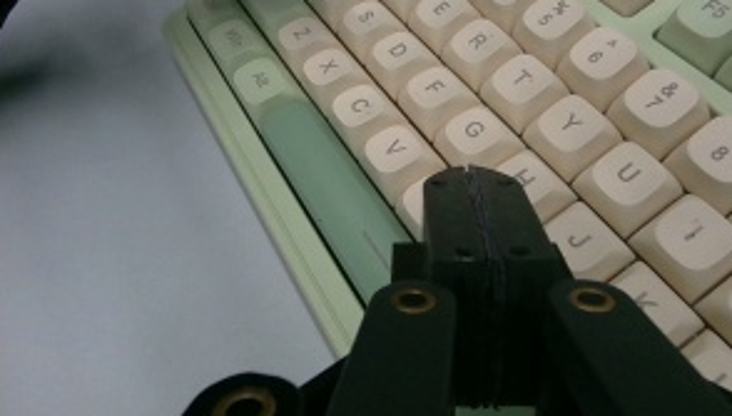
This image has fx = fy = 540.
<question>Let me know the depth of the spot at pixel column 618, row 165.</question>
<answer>approx. 11.8cm</answer>
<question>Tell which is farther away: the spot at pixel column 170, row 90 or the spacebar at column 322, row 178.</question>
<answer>the spot at pixel column 170, row 90</answer>
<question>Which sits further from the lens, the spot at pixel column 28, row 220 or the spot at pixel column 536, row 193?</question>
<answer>the spot at pixel column 28, row 220</answer>
